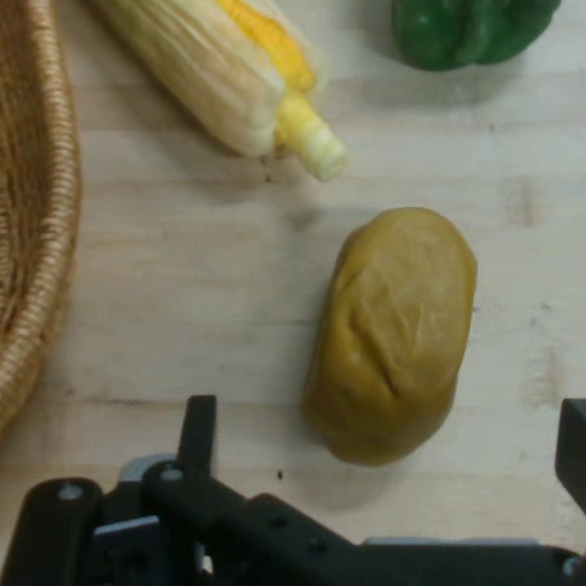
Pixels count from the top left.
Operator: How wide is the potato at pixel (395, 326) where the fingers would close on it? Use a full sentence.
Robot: The width of the potato at pixel (395, 326) is 1.8 inches.
